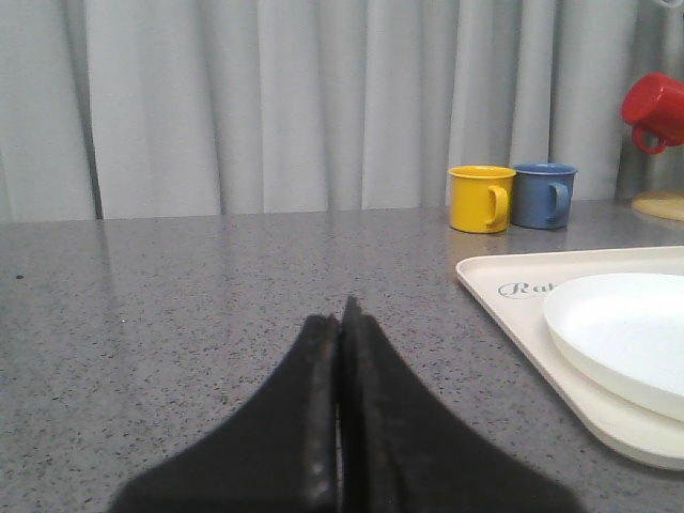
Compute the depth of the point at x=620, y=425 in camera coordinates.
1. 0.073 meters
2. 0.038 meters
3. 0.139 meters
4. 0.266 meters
4.
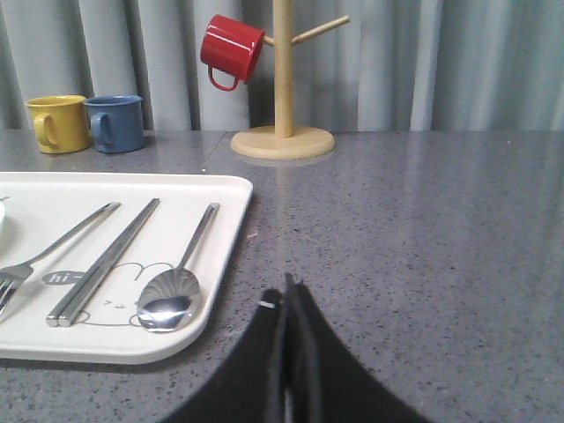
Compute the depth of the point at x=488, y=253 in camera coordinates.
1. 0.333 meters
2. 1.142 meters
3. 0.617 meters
1.
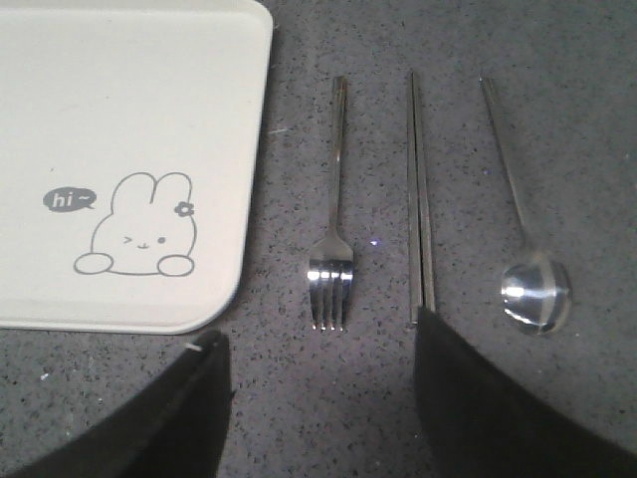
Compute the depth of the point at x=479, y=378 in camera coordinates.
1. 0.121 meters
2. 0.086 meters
2.
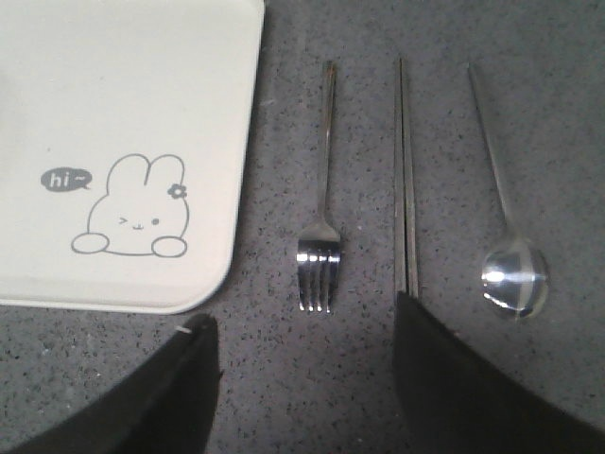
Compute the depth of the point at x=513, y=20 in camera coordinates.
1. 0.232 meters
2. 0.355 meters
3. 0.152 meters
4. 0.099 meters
2.
